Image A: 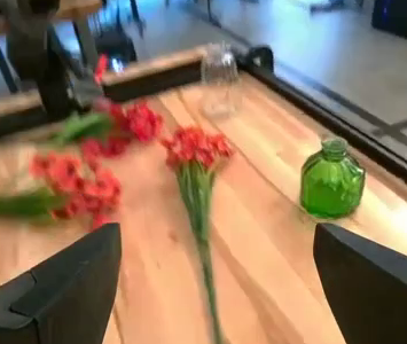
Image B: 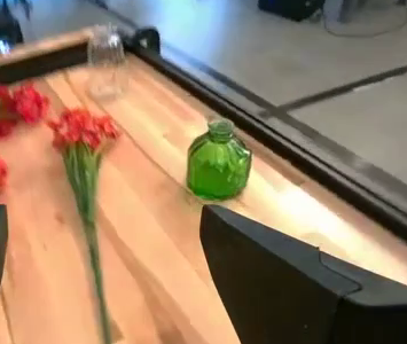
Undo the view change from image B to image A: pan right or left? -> right
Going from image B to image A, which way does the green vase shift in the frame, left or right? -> right
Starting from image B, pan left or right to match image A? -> left
